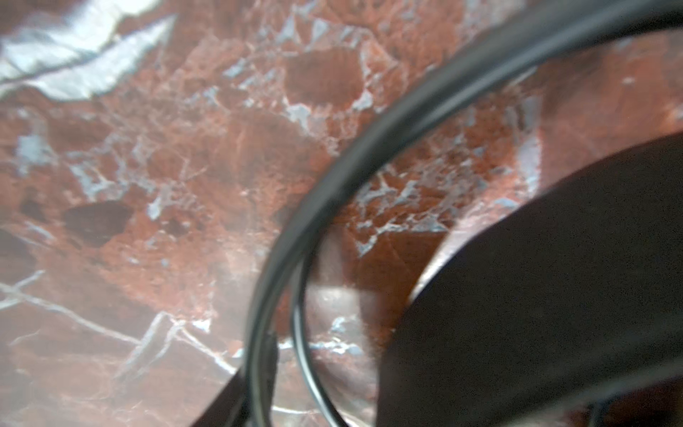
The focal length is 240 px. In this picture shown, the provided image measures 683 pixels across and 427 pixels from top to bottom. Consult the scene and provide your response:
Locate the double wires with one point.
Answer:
(333, 192)

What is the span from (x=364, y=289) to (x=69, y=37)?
0.109 meters

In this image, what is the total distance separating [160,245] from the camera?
0.282 ft

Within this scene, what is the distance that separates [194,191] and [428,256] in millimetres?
79

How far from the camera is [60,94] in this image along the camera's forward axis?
2.70 inches

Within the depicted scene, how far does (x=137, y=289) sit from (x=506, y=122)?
0.138 metres

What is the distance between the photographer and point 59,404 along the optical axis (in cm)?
13.0

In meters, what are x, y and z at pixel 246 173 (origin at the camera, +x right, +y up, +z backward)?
(-0.029, 0.011, -0.074)

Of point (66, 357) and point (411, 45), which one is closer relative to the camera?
point (411, 45)

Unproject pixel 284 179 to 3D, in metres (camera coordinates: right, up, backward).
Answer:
(-0.017, 0.009, -0.074)

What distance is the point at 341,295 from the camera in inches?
3.49

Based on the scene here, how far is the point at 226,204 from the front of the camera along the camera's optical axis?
0.256ft

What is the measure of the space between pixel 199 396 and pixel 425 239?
0.431ft

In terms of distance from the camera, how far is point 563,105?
0.061 meters

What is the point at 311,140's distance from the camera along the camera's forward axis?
0.069 meters

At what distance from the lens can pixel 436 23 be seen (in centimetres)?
5.7

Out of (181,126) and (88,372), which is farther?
(88,372)

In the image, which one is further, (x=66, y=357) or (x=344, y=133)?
(x=66, y=357)
